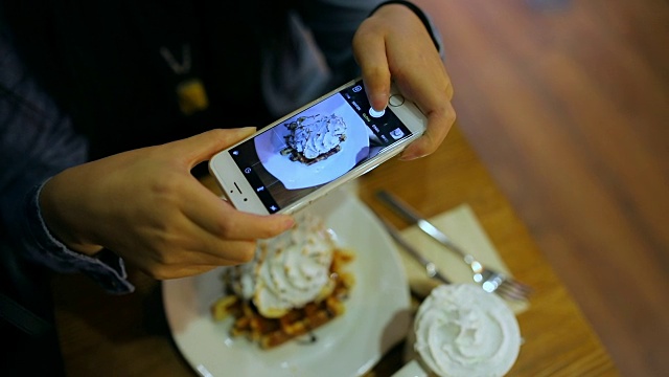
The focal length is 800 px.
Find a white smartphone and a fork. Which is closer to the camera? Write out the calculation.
White smartphone: at (316, 150), depth ~ 55.6 cm
Fork: at (476, 266), depth ~ 65.6 cm
Depths: 55.6 < 65.6
Closer: white smartphone
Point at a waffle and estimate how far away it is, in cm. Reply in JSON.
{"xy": [294, 316], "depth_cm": 61.6}
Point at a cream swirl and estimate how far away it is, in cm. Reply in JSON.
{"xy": [289, 269], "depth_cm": 59.0}
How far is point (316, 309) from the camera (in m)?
0.620
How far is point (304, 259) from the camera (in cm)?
59.7
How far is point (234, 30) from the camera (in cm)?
71.1
